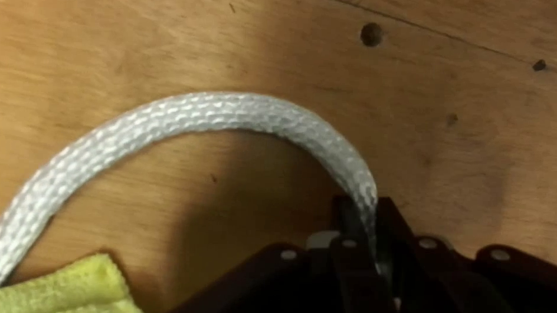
- The spot at column 47, row 59 and the spot at column 56, row 283: distance (inches)? Number only.
= 3.1
- The spot at column 459, row 113 and the spot at column 219, row 193: distance (inches)? Number only.
= 4.1
- The spot at column 245, row 158 and the spot at column 180, row 112: distance (inches)? Number only.
= 1.2
- I want to know how far the spot at column 459, row 113 is from the camera. I need it in inches. Number only.
= 7.1
- What's the depth to the spot at column 245, row 158 (inches)? Number only.
= 6.5
- So how far away from us is the spot at column 56, row 283 in this picture (inches)? Number only.
= 5.9
- Tell me the distance from the camera to the spot at column 219, row 193. I need it in inches. Number only.
= 6.5
- Which object has the greater depth, the spot at column 456, row 114 or the spot at column 180, row 112?
= spot at column 456, row 114
